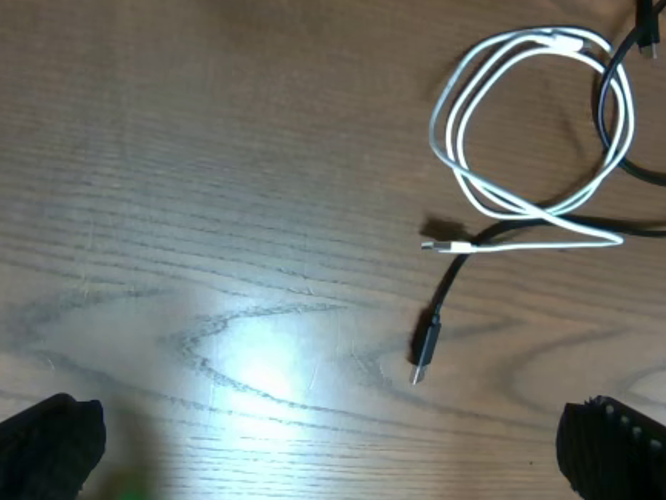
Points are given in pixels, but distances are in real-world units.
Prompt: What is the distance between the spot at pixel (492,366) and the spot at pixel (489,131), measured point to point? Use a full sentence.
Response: The distance of the spot at pixel (492,366) from the spot at pixel (489,131) is about 15.4 cm.

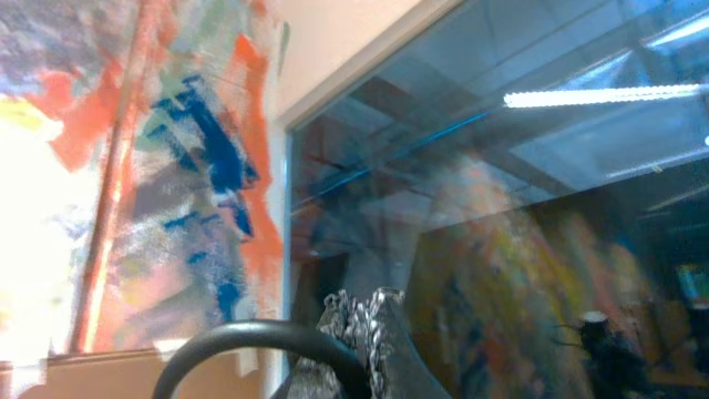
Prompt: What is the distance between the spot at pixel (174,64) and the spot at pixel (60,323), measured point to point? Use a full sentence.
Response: The distance of the spot at pixel (174,64) from the spot at pixel (60,323) is about 73.4 cm.

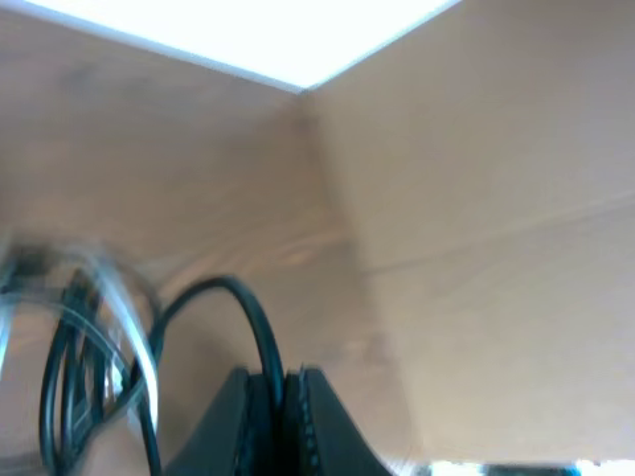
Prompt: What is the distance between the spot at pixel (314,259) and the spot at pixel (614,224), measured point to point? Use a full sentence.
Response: The distance of the spot at pixel (314,259) from the spot at pixel (614,224) is about 46.2 cm.

